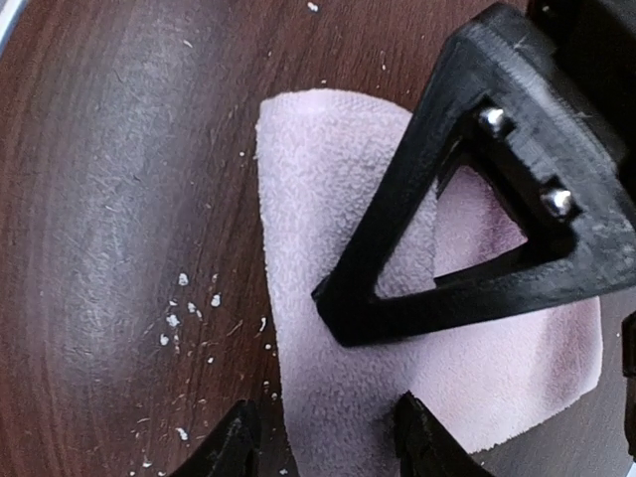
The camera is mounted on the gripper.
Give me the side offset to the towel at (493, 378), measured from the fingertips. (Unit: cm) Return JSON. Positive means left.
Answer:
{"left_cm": -7.2}
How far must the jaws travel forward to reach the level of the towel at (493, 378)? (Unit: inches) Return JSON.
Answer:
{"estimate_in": 1.1}
